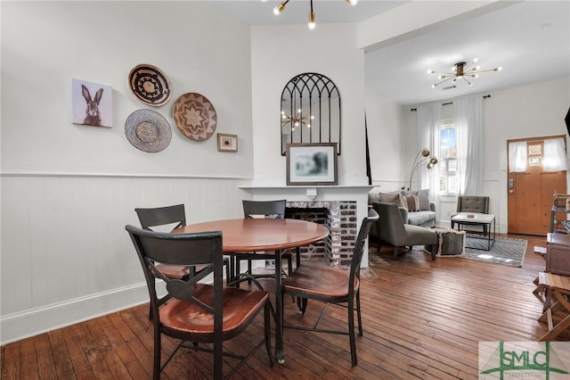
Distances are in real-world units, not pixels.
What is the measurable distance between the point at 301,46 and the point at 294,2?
1.62 feet

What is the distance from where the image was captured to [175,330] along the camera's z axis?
1.13 metres

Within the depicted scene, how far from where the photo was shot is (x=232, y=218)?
3025 mm

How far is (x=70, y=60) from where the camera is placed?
1987 millimetres

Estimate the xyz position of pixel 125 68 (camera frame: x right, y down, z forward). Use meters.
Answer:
(-1.38, -1.05, 2.25)

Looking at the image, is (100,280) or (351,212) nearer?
(100,280)

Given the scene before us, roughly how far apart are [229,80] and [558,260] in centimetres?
335

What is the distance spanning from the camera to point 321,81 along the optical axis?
3227 mm

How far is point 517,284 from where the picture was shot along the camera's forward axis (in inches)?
106

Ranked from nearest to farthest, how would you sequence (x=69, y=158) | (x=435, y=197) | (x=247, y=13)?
1. (x=69, y=158)
2. (x=247, y=13)
3. (x=435, y=197)

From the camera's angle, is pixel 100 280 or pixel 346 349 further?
pixel 100 280

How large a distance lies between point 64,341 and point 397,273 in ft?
10.2

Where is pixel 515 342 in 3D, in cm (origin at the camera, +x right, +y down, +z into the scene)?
(149, 99, 169)

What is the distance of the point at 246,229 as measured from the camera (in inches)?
70.4

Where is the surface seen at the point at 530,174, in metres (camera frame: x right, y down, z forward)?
(5.06, -0.32, 5.36)

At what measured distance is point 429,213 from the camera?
209 inches

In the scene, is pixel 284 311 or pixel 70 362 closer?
pixel 70 362

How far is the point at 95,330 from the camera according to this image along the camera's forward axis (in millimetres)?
1903

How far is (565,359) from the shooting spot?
1.51 metres

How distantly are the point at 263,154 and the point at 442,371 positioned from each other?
258 cm

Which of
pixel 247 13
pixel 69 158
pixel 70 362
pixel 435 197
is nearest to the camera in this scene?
pixel 70 362

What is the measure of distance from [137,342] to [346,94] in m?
3.12

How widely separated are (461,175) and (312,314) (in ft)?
18.5
